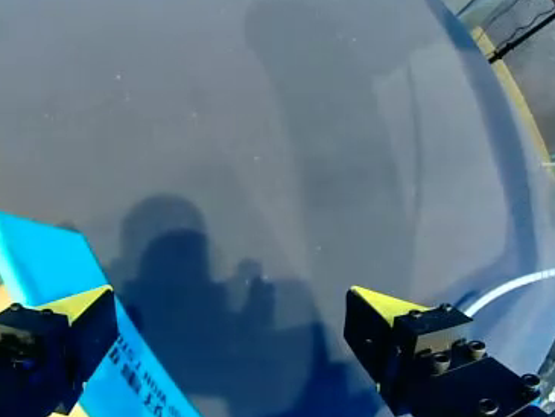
In this picture, how far from the camera is the spot at <309, 413> (centimetres)?
27.2 centimetres

Measure the spot at <271, 187> to the spot at <455, 180>, straight line. Answer in centimetres.
24.2 centimetres

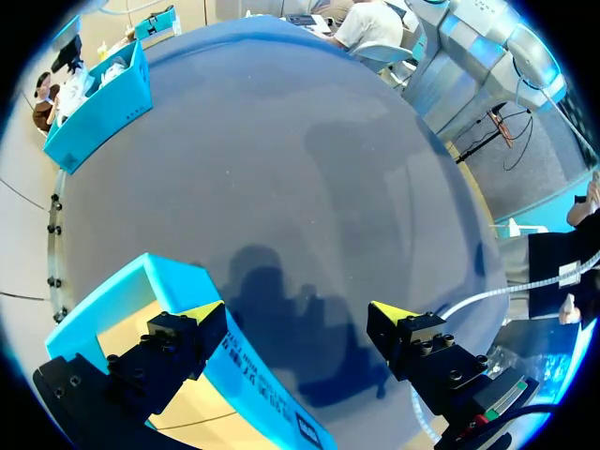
In this picture, how far from the camera is the spot at <235, 119> (centimetres)?
32.6 centimetres

Measure the spot at <308, 186> to the spot at <305, 173>, straight line. Answer in centimetres.
2.3 centimetres

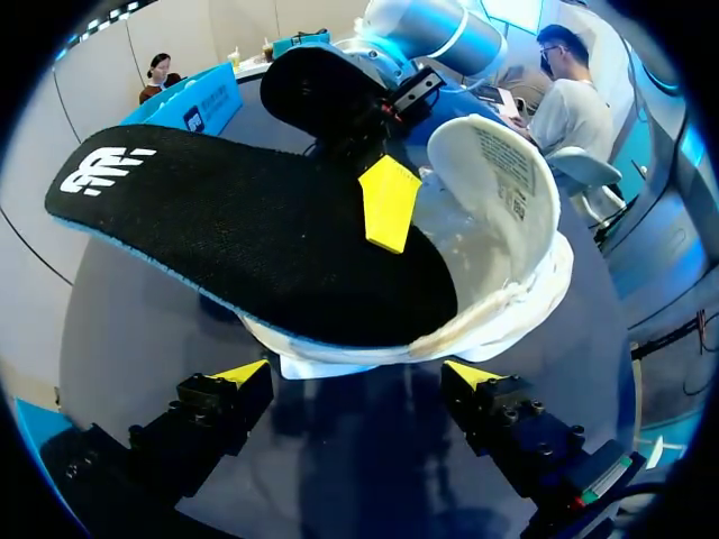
In this picture, how far from the camera is the spot at <421, 442> (centimetres)?
14.5 centimetres

Measure the spot at <421, 442> to the spot at <381, 121>, straight line. Answer in centimetres.
22.4 centimetres

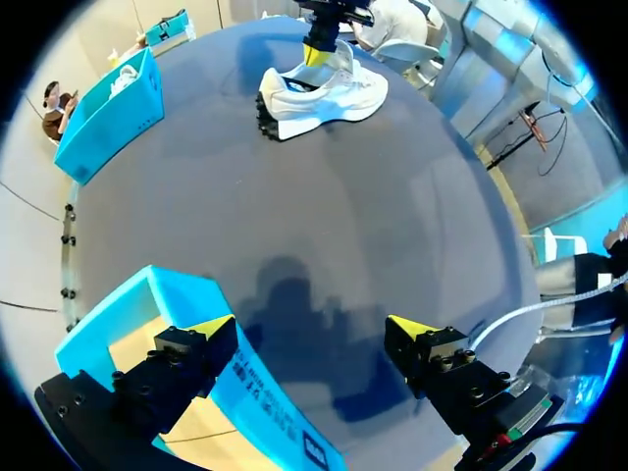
In this picture, how far from the camera is the spot at <284, 190> (centimetres)?
30.3 centimetres

Measure the spot at <284, 190> to the spot at <223, 321>, straight line. Answer in centimetres.
24.2 centimetres

